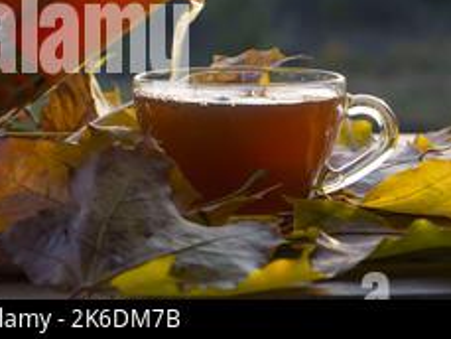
The direct distance between the teacup rim near (249, 69) and the dry brown leaf near (130, 229) works out to 6.6 inches.
The direct distance between the glass teacup near (262, 129) and the surface at (67, 50) works out to 3.8 inches.
The direct distance between the surface at (426, 176) and the surface at (113, 32) works out to 6.1 inches.
Of the dry brown leaf near (130, 229) and the teacup rim, the one sitting further away is the teacup rim.
The glass teacup has a depth from the camera of 32.3 inches.
From the viewpoint of this photo, the surface at (67, 50) is 33.8 inches away.
The surface at (426, 176) has a depth from the camera of 31.6 inches.
